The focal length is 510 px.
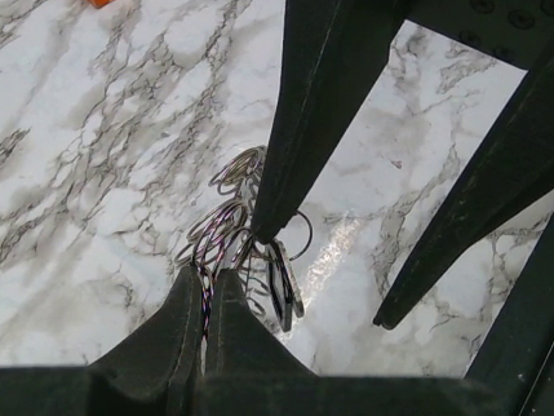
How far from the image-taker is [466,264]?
1.145ft

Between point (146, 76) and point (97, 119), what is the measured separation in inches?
2.33

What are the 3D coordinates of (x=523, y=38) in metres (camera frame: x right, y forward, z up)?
(0.062, 0.133, 0.043)

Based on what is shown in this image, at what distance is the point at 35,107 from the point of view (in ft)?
1.382

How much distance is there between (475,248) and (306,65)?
0.283m

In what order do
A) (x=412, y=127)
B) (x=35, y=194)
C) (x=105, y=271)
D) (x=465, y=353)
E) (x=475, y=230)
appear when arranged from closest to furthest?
(x=475, y=230) → (x=465, y=353) → (x=105, y=271) → (x=35, y=194) → (x=412, y=127)

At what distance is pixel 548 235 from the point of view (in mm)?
361

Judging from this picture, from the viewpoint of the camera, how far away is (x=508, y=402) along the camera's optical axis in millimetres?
308

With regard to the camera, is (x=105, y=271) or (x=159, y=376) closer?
(x=159, y=376)

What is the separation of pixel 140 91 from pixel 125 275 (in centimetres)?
17.0

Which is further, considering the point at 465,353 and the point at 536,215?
the point at 536,215

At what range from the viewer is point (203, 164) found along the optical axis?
39.1cm

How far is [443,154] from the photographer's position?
1.289 ft

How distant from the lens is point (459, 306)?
33.4cm

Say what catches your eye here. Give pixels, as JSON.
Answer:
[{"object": "keyring", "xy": [229, 217]}]

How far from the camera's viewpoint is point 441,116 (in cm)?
41.1

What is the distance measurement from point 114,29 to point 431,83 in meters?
0.291

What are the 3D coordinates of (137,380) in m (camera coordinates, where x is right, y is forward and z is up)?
(-0.020, 0.070, -0.024)
